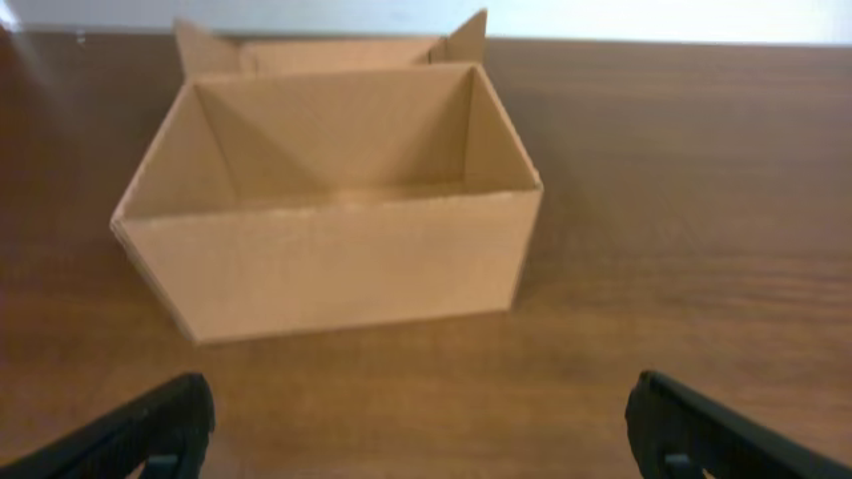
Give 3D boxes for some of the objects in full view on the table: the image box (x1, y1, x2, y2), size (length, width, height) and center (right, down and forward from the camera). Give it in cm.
open cardboard box: [112, 64, 542, 342]; [19.5, 14.0, 10.0]; [-4.9, -2.7, 27.8] cm

